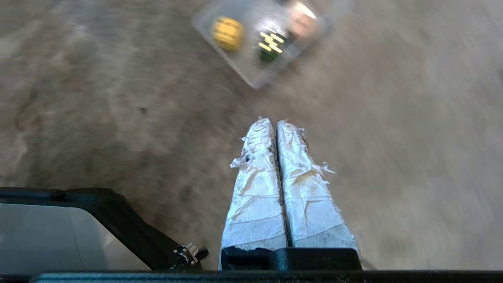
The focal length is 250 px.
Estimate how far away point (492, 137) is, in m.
0.593
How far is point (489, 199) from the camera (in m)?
0.595
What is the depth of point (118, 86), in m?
0.579
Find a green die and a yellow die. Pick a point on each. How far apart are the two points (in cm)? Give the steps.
Green die: at (271, 45), depth ~ 53.7 cm
Yellow die: at (228, 28), depth ~ 52.6 cm
Offset across the image ~ 9.8 cm
Depth offset = 53.7 - 52.6 = 1.1 cm
Straight-line distance = sqrt(offset across the image**2 + depth offset**2) = sqrt(9.8**2 + 1.1**2) = 9.9 cm
